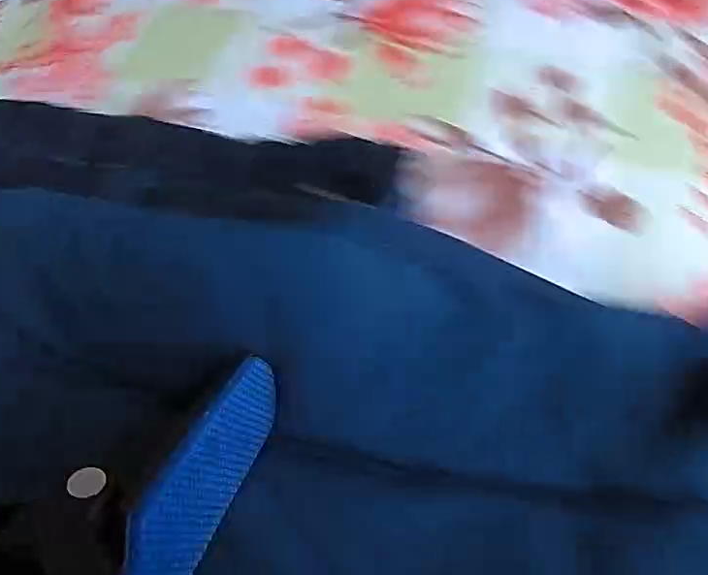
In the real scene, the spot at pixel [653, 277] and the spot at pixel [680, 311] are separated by 0.6 inches, point to point.
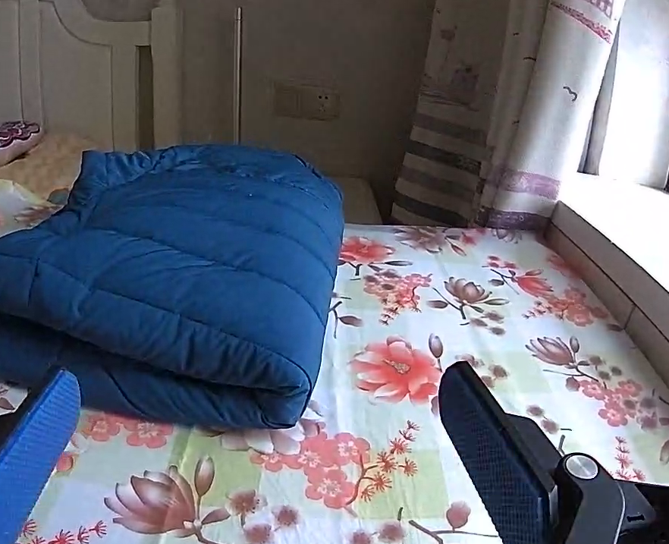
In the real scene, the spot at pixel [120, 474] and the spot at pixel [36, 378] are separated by 3.9 inches, point to point.
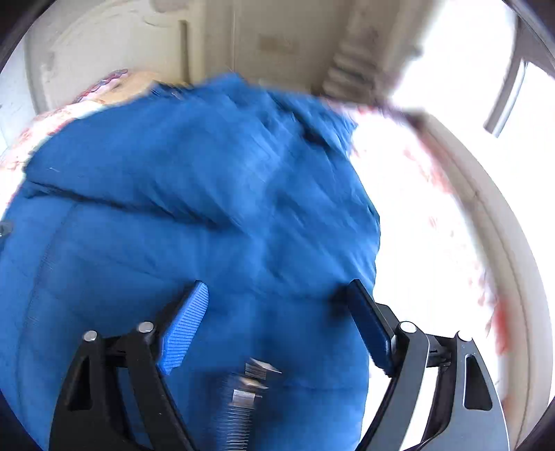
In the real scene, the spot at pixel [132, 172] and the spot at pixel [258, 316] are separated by 5.2 inches, point to point.
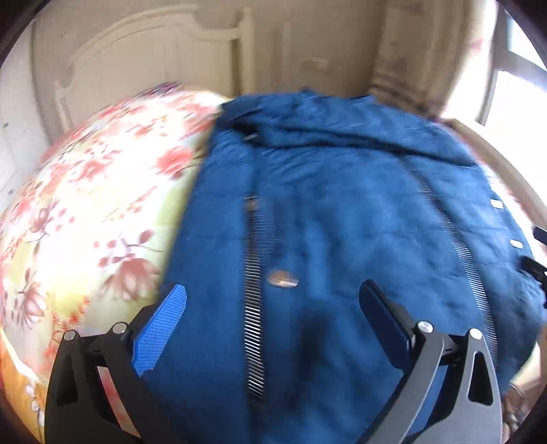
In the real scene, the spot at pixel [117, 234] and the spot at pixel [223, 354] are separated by 6.4 inches, point to point.
